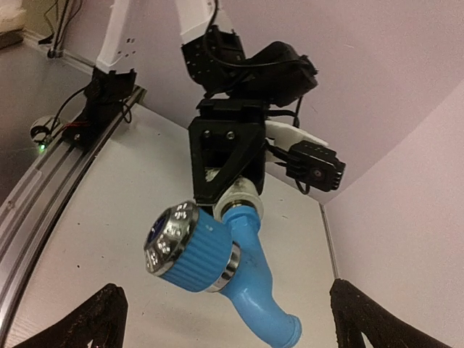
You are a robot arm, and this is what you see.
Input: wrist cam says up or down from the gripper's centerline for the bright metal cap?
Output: Up.
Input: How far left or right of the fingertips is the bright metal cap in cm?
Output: Left: 2.5 cm.
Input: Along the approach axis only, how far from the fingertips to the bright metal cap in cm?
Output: 1.7 cm.
